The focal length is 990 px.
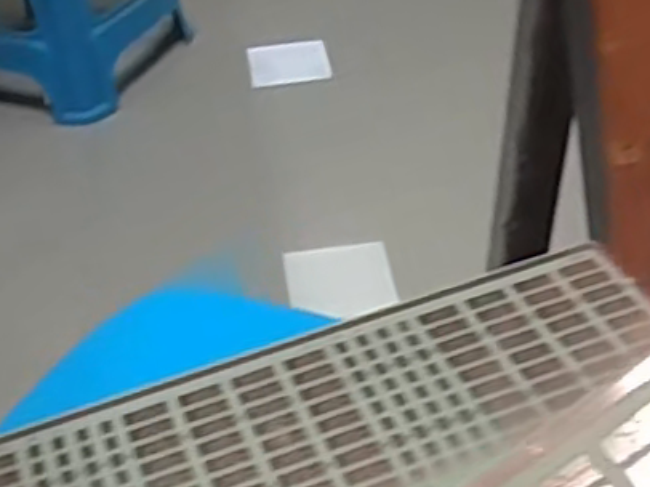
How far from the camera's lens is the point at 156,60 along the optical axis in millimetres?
1668

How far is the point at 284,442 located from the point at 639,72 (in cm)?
32.7

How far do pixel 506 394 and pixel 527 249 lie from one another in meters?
0.355

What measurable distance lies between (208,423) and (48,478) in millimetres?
84

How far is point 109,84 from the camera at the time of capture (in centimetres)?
155.9

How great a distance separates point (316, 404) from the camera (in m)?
0.509

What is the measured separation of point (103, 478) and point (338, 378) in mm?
131

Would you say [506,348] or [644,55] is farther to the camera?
[644,55]

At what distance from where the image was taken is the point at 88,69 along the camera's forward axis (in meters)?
1.515

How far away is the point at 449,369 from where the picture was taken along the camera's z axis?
52.3cm

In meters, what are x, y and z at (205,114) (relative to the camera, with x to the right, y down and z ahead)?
(-0.214, -0.228, 1.751)

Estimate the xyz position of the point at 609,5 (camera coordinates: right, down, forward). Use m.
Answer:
(0.172, -0.145, 0.617)

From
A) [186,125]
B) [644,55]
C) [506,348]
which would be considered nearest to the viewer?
[506,348]

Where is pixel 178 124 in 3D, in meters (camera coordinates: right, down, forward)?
(-0.256, -0.206, 1.707)

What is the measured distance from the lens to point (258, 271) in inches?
69.56

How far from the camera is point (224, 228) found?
173.6 centimetres

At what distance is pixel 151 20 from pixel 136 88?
116mm

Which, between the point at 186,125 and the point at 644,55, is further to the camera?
the point at 186,125

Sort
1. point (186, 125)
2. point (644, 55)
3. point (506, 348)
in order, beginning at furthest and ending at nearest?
1. point (186, 125)
2. point (644, 55)
3. point (506, 348)

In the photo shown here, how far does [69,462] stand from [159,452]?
0.045 metres

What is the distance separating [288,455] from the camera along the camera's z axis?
485 mm

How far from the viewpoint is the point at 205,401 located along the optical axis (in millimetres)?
515
